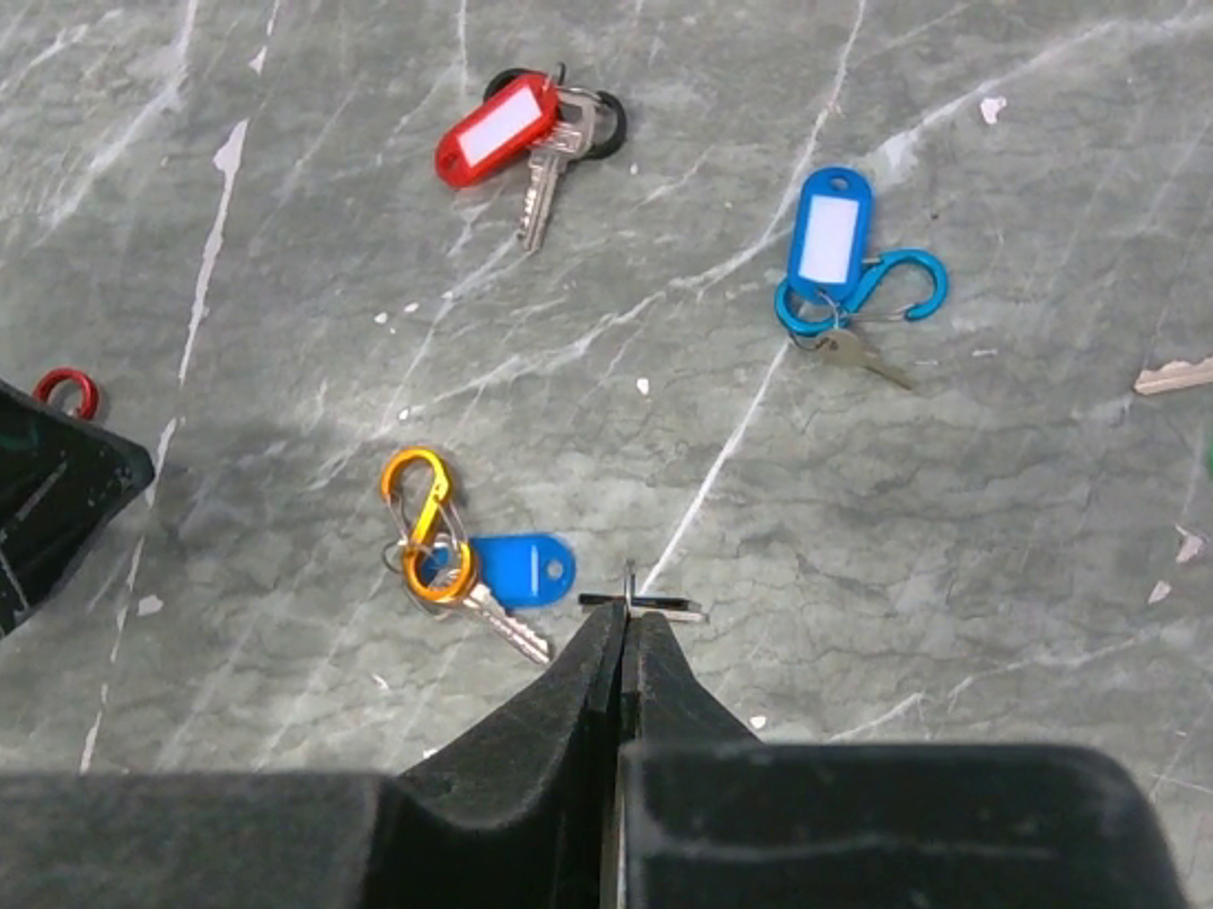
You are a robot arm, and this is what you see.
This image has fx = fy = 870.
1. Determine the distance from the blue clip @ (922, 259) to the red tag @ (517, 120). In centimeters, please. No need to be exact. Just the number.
14
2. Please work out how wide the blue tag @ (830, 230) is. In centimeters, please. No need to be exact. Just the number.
2
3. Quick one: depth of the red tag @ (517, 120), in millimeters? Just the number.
282
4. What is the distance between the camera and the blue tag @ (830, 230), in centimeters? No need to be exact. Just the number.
26
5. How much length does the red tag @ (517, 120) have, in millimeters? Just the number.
49
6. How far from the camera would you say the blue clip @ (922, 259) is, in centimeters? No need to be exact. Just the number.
26
